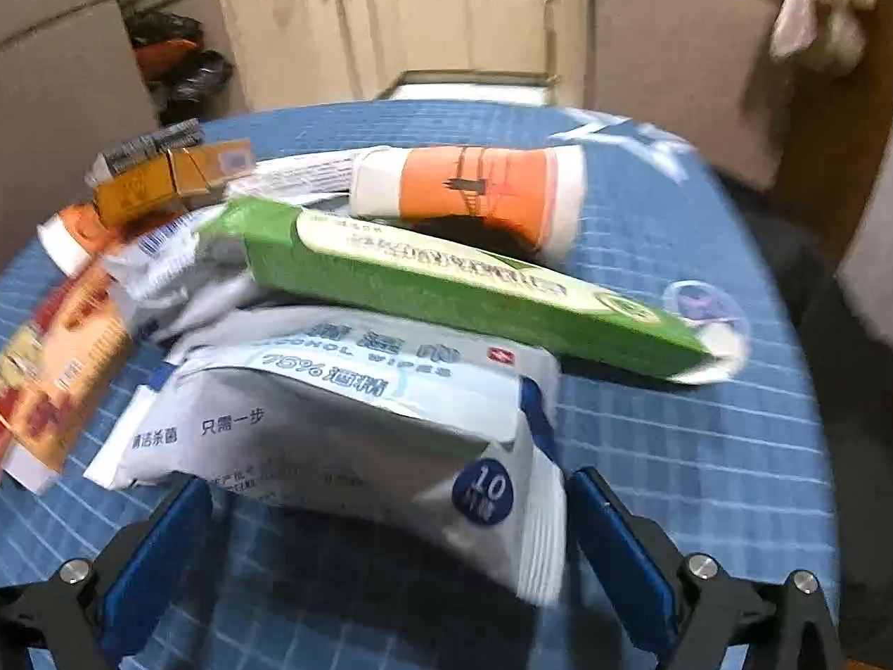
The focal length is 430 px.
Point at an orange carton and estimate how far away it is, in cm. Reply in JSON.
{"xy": [41, 381], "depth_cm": 14.5}
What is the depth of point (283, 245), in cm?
11.8
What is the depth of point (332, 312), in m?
0.12
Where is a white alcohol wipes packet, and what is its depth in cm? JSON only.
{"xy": [330, 430], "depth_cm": 10.1}
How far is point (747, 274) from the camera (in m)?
0.16
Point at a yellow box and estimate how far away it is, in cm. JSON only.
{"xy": [175, 177], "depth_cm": 17.7}
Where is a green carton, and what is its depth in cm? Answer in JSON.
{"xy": [456, 289], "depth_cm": 11.1}
